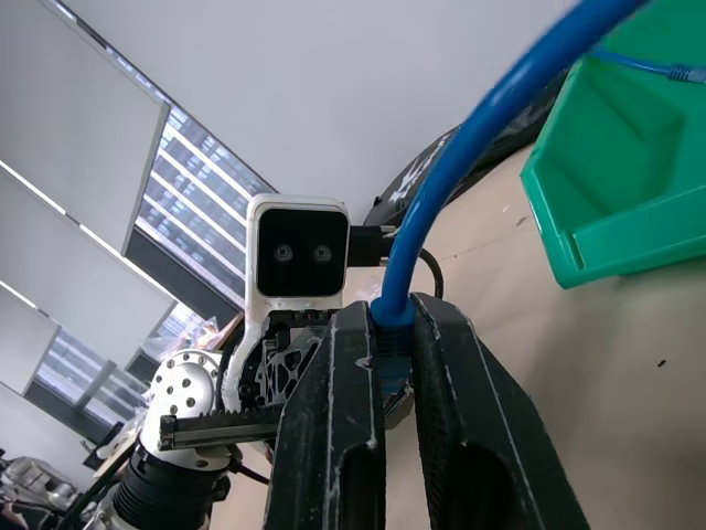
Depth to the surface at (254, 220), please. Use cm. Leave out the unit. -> 19
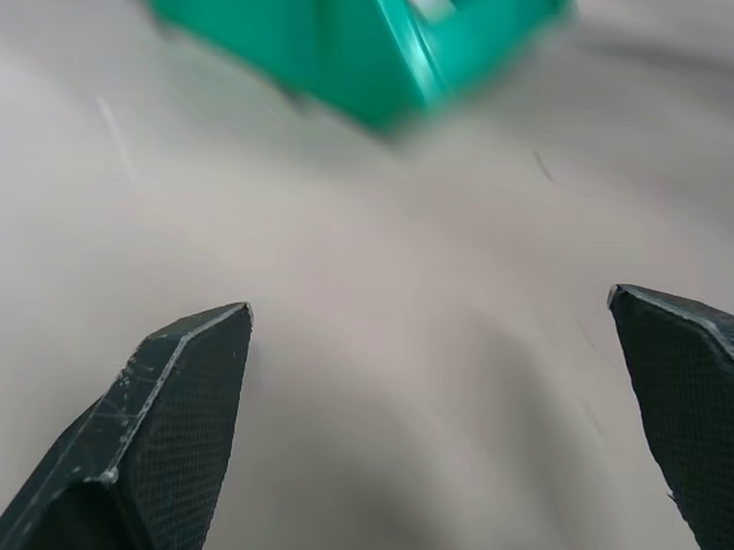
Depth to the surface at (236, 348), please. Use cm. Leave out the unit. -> 9
